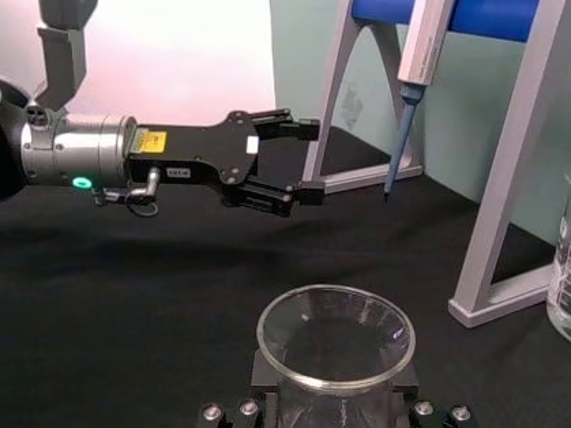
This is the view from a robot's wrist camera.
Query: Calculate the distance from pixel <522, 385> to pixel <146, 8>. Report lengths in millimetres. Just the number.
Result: 930
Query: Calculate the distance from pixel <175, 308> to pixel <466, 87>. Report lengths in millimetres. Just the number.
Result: 392
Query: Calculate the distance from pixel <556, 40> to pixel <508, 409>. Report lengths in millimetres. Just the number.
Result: 235
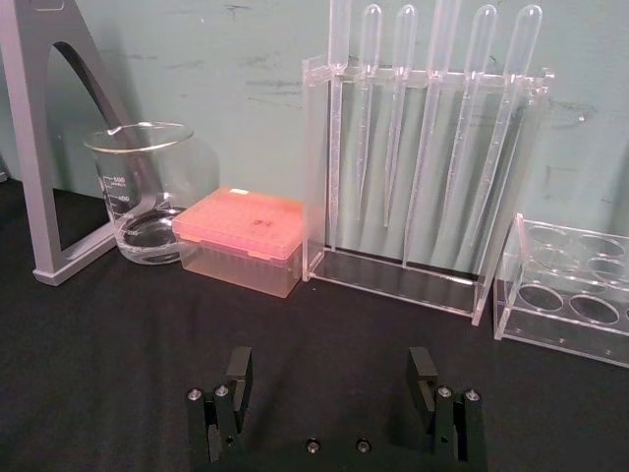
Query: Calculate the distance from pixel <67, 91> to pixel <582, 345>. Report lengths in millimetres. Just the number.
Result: 561
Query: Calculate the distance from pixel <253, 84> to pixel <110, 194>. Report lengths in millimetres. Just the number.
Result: 162
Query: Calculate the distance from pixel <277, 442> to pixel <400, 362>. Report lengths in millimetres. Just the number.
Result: 102
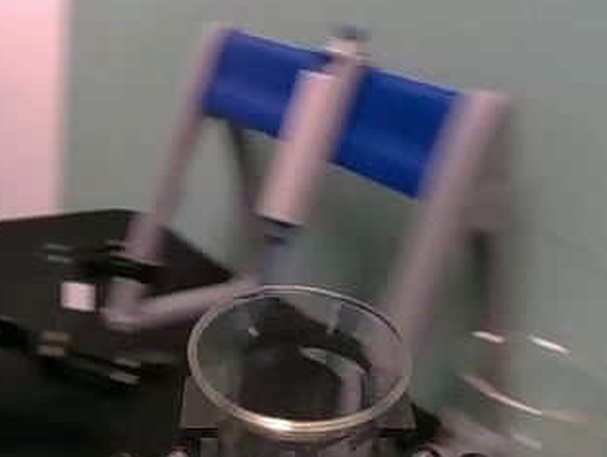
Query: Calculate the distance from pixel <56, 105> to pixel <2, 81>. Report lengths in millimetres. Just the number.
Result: 90
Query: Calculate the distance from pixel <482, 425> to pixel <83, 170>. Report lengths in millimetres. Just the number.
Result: 793
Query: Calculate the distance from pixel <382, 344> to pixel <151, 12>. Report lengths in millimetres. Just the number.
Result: 801
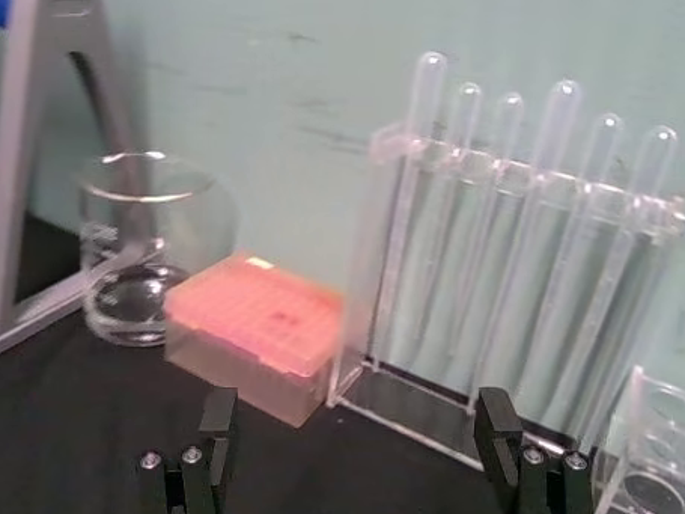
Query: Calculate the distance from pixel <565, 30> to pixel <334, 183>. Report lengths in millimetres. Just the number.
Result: 176
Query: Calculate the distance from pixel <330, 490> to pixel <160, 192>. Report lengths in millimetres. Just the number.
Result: 242
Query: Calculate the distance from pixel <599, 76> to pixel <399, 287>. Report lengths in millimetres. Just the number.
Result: 182
